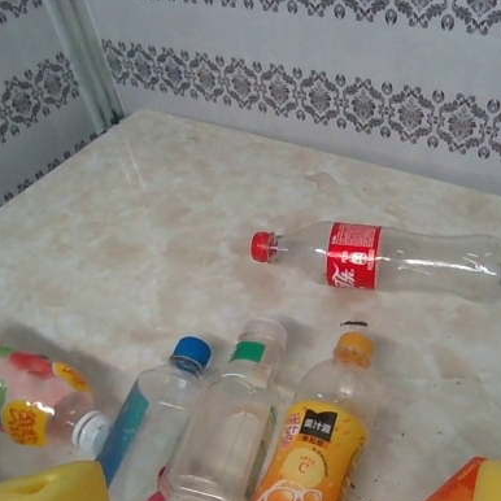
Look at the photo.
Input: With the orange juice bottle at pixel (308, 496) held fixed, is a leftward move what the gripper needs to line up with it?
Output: no
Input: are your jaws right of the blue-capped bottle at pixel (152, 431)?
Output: yes
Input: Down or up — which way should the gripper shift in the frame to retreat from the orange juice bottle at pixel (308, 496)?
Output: up
